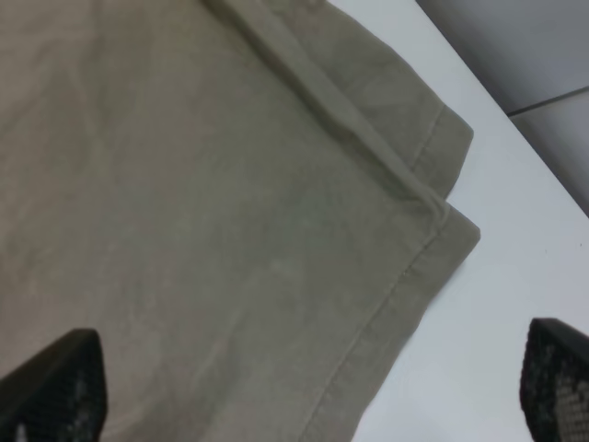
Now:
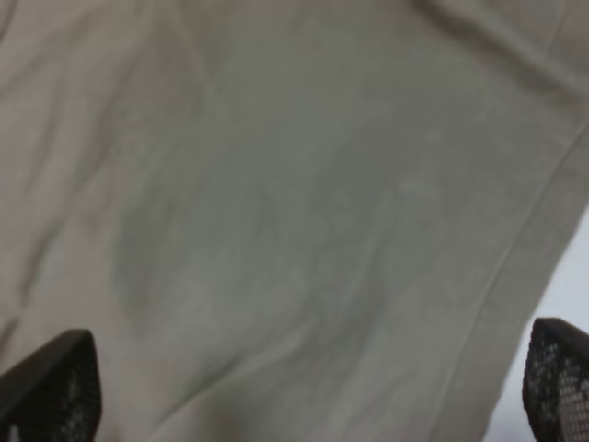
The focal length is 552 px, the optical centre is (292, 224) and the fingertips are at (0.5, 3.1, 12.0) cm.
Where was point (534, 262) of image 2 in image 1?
[378, 352]
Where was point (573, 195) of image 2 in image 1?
[418, 297]
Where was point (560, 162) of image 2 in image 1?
[409, 264]
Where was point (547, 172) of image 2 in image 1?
[397, 272]
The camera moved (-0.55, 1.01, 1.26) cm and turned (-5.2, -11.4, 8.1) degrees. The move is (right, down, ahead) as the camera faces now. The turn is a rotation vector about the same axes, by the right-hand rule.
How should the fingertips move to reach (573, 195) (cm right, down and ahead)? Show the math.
Match in image 1: (418, 297)
Lens distortion: small, but the point shifts too little to triangulate reliably
Depth ≈ 23.6 cm
Right of the camera = (x - centre x) * depth / focal length = (573 - 292) * 23.6 / 552 = 12.0 cm
Down from the camera = (y - centre y) * depth / focal length = (195 - 224) * 23.6 / 552 = -1.2 cm
From the fingertips = (right, down, depth) - fingertips = (12.0, -1.2, 23.6) - (0.5, 3.1, 12.0) = (11.5, -4.3, 11.6) cm
Between the fingers? no
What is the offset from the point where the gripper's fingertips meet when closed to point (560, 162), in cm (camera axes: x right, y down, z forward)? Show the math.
Match in image 1: (409, 264)
Lens distortion: small, but the point shifts too little to triangulate reliably
Depth ≈ 24.1 cm
Right of the camera ≈ 11.5 cm
Down from the camera ≈ -2.6 cm
From the fingertips = (right, down, depth) - fingertips = (11.5, -2.6, 24.1) - (0.5, 3.1, 12.0) = (11.0, -5.7, 12.1) cm
Between the fingers? no
